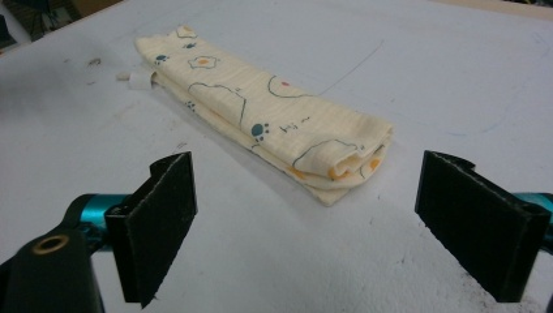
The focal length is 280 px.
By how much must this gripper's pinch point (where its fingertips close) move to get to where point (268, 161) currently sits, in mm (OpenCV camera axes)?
(-15, -3, 97)

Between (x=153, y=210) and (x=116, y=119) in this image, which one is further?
(x=116, y=119)

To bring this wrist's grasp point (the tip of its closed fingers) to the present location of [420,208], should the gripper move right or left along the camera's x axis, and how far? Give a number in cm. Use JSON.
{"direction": "right", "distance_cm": 4.1}

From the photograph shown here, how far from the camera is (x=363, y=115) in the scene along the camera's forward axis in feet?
0.68

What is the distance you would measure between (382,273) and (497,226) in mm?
97

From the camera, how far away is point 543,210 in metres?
0.06

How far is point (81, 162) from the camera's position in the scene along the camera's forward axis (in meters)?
0.25

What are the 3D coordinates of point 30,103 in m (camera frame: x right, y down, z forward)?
(-0.290, -0.062, 0.333)

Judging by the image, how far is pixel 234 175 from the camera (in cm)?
21.4

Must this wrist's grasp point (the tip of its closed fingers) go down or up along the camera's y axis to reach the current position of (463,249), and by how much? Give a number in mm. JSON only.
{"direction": "down", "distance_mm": 20}

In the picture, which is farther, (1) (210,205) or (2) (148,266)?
(1) (210,205)

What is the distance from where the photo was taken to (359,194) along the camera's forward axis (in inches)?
7.35

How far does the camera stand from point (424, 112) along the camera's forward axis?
0.744ft

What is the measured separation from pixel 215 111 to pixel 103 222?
0.18m

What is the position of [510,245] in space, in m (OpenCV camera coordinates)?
(0.054, 0.021, 0.065)

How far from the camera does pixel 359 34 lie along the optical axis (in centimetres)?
32.2

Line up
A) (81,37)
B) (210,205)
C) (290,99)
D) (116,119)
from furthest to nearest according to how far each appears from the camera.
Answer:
(81,37) → (116,119) → (290,99) → (210,205)

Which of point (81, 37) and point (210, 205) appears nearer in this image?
point (210, 205)

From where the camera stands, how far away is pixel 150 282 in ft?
0.23

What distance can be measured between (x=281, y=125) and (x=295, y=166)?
36 millimetres

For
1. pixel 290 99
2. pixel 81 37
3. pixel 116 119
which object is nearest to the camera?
pixel 290 99

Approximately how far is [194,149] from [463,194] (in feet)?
0.66

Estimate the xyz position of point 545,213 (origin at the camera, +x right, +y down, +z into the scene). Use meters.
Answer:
(0.059, 0.013, 0.062)

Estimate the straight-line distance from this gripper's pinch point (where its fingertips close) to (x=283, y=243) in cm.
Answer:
7.7

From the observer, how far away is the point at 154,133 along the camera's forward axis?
0.853 ft

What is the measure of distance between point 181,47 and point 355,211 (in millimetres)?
262

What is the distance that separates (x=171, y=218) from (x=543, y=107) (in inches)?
10.68
